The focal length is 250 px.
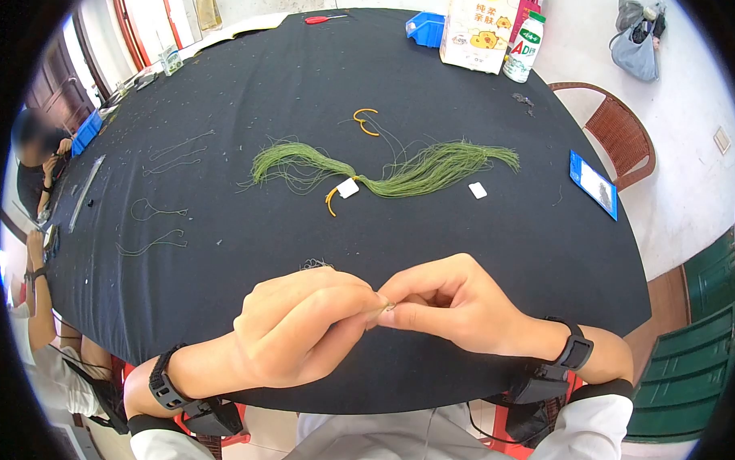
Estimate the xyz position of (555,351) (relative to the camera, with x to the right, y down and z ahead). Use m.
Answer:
(0.154, 0.099, 0.141)

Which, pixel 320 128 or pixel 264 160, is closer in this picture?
pixel 264 160

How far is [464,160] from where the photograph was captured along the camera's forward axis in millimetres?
300

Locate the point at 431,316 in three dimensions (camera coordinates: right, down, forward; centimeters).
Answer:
(3.9, 5.2, 14.0)

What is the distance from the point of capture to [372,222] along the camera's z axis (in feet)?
0.850

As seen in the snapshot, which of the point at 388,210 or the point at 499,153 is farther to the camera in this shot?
the point at 499,153

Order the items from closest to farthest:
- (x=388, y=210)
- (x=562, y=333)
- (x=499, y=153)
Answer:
(x=562, y=333) → (x=388, y=210) → (x=499, y=153)

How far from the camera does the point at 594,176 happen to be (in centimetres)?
30.6

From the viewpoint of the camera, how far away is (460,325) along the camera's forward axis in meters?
0.132

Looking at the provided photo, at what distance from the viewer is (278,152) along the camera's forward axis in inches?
11.68

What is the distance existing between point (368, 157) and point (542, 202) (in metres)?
0.246

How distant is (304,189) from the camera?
275mm

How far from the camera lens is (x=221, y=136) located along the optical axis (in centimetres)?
31.7

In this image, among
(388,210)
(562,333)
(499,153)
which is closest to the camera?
(562,333)

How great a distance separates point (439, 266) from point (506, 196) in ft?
0.642

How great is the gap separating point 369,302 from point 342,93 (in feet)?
1.185

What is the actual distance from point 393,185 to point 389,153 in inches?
2.01

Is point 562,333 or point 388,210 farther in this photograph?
point 388,210

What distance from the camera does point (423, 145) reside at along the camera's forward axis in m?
0.310

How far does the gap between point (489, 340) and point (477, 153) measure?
26.2 centimetres

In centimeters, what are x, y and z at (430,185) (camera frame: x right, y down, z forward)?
(7.3, -5.3, 28.0)

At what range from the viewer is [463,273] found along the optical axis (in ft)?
0.487

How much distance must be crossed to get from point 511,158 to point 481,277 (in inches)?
9.78
